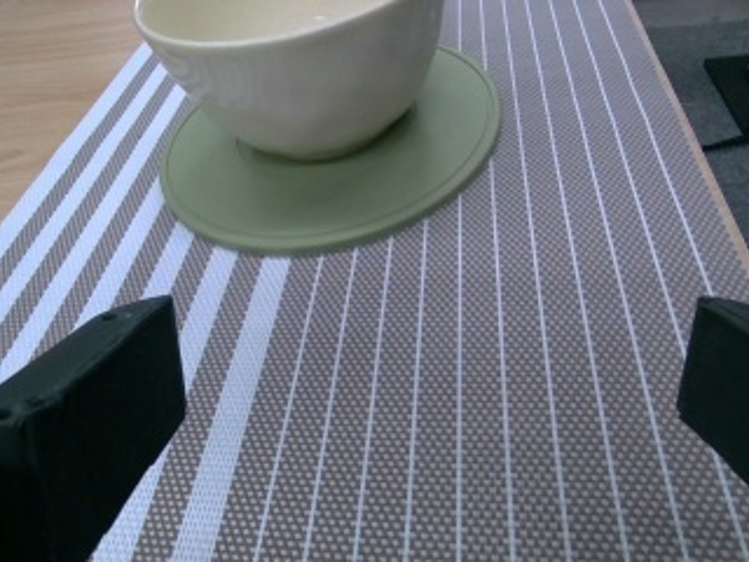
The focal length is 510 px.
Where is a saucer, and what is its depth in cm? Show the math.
Pixel: (270, 204)
Opposite edges: (168, 205), (499, 120)
Size in pixels = sqrt((499 - 168)^2 + (205 - 120)^2) = 342 px
Real size: about 14.7 cm
Depth = focal length * real size / size in pixels = 510 * 14.7 / 342 = 21.9 cm
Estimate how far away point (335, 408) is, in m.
0.152
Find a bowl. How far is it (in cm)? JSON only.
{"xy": [300, 71], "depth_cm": 16.3}
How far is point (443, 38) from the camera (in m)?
0.282
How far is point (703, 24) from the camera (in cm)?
145.6
